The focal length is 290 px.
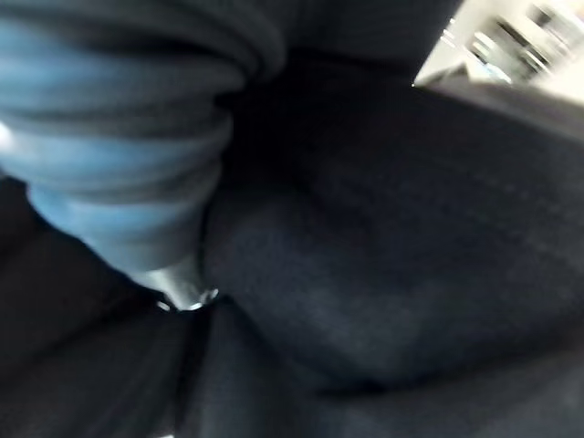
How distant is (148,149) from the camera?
0.070 meters

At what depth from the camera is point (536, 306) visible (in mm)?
87

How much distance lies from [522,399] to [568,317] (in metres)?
0.027

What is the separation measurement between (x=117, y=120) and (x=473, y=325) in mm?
115

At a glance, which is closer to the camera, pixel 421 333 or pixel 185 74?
pixel 185 74

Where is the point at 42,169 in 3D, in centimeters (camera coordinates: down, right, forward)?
(-1.5, -5.5, 6.8)

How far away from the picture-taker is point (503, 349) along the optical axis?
7.6 centimetres

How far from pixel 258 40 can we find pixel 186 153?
3.3 centimetres

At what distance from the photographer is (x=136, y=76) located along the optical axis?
0.191ft

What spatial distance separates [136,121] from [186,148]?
13 mm

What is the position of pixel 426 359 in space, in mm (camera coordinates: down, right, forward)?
(36, 42, 81)

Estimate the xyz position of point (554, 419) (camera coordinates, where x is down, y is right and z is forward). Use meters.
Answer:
(0.043, 0.063, 0.064)

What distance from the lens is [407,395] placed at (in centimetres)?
8.1

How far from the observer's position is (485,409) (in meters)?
0.080

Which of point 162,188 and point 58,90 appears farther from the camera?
point 162,188

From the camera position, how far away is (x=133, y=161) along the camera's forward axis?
70 millimetres

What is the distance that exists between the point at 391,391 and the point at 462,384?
0.066ft

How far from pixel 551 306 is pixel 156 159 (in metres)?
0.117

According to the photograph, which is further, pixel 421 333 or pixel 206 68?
pixel 421 333

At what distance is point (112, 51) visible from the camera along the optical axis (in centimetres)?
5.5

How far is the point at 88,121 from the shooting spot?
0.205ft
